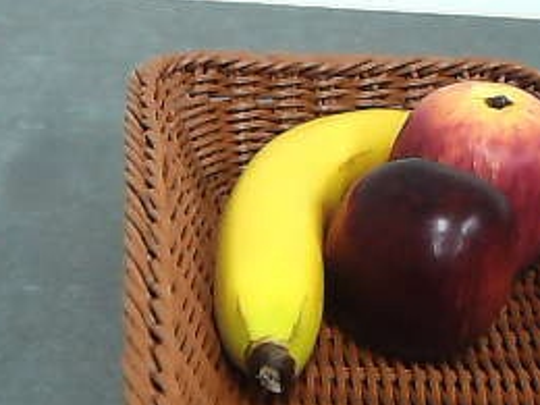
### Is the red-orange apple-like fruit at (418, 237) more than 30 mm wide? Answer yes or no.
Yes.

### Imagine sliding the red-orange apple-like fruit at (418, 237) to where the banana at (293, 183) is: how far left/right, up/down and forward/back does it go, by the camera's axes?
Left by 34 mm / up by 22 mm / forward by 46 mm.

